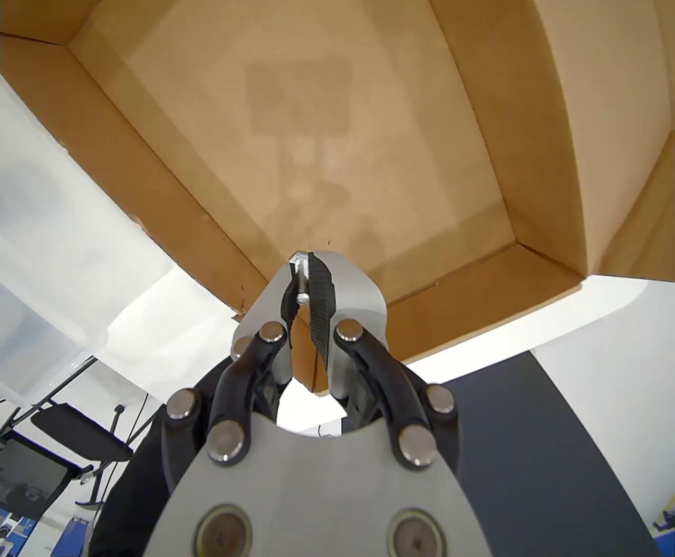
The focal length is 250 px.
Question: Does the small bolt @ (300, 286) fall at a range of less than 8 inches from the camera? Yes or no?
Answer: Yes.

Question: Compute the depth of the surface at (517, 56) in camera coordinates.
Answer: 4.4 inches.

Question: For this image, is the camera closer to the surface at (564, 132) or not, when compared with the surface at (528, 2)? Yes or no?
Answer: No.

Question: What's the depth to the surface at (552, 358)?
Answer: 47.6 inches.

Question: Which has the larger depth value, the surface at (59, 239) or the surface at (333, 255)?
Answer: The surface at (59, 239).

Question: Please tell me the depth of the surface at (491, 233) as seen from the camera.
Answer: 8.0 inches.

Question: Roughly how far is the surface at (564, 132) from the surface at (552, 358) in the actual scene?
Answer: 62.6 inches.

